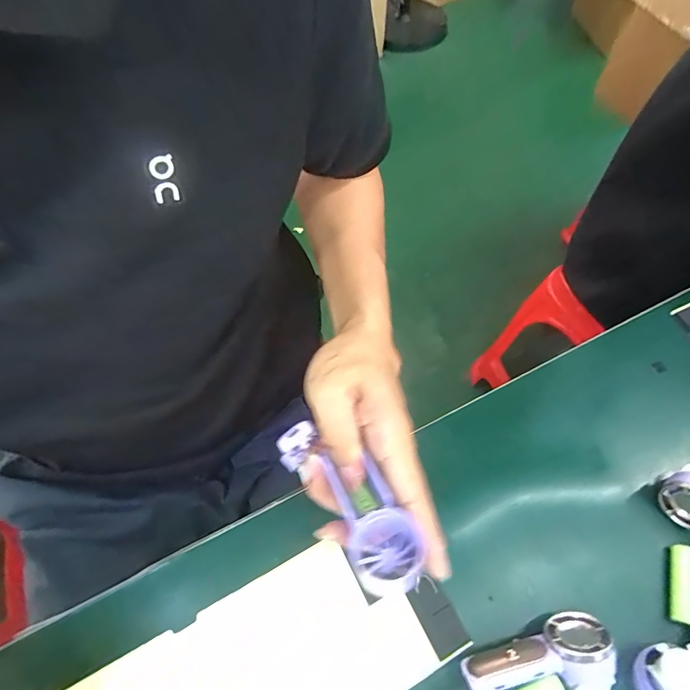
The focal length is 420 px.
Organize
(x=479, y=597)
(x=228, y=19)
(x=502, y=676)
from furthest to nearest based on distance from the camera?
(x=479, y=597), (x=502, y=676), (x=228, y=19)

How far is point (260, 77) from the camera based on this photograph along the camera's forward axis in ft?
0.755

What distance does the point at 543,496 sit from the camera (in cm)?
30.7

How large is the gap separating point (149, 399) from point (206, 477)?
0.153m

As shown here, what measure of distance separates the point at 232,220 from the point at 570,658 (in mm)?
339

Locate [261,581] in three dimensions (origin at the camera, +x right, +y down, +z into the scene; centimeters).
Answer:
(-5.9, 17.1, 29.8)

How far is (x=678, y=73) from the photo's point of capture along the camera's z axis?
0.546 metres

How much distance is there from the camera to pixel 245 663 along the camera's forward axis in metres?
0.268

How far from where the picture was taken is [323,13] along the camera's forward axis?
22.7 centimetres

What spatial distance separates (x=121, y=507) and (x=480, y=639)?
1.230 feet

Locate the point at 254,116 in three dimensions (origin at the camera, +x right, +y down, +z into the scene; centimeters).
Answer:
(-4.8, -12.4, 24.4)

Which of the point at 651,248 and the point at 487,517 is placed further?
the point at 651,248

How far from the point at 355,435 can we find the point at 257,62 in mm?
208

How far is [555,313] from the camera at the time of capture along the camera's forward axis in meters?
0.836

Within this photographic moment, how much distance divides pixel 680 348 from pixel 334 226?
1.109ft

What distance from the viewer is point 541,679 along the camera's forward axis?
0.227m

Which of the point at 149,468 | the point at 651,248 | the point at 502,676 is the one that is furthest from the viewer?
the point at 651,248

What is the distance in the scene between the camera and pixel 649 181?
2.066ft

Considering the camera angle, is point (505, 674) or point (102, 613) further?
point (102, 613)

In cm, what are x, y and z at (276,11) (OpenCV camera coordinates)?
(-3.1, -15.7, 21.2)

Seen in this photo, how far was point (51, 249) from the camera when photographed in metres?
0.235

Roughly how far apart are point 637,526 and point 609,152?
2.535 meters

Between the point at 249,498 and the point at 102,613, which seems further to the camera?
the point at 249,498
